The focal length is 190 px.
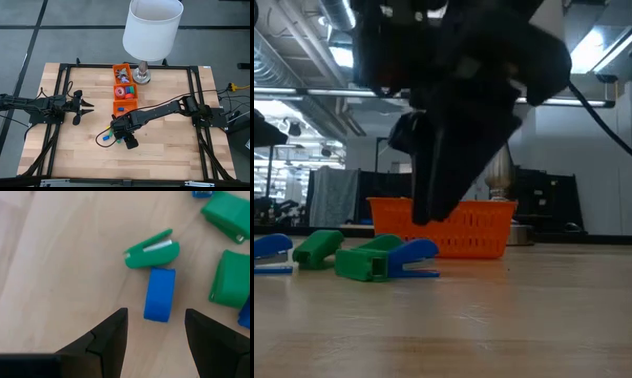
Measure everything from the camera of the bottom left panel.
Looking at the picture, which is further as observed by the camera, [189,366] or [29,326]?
[29,326]

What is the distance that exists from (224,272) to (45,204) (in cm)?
14.6

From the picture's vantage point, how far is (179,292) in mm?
142

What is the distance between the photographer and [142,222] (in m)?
0.143

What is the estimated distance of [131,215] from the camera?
14.4 centimetres

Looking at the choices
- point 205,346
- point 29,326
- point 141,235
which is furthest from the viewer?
point 29,326

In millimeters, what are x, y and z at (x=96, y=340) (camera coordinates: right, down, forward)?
(-10, 20, 68)

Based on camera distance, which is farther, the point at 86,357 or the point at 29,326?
the point at 29,326

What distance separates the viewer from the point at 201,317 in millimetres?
88

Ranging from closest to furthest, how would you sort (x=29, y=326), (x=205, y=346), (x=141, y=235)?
1. (x=205, y=346)
2. (x=141, y=235)
3. (x=29, y=326)

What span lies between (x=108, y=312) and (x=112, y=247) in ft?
0.171

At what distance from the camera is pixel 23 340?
0.168 metres

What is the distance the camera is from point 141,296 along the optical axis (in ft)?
0.482

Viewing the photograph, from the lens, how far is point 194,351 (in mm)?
89

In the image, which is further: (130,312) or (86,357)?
(130,312)

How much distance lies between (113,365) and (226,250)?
0.106 m

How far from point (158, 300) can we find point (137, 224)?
62 millimetres

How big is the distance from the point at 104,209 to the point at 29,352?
0.137 metres

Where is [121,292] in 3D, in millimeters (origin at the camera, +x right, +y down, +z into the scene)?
(-2, 6, 149)

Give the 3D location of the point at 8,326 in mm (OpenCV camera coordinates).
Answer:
(-100, 37, 169)

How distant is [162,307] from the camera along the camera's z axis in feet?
0.403

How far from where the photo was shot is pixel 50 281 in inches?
6.27

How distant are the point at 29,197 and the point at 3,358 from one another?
0.157 metres
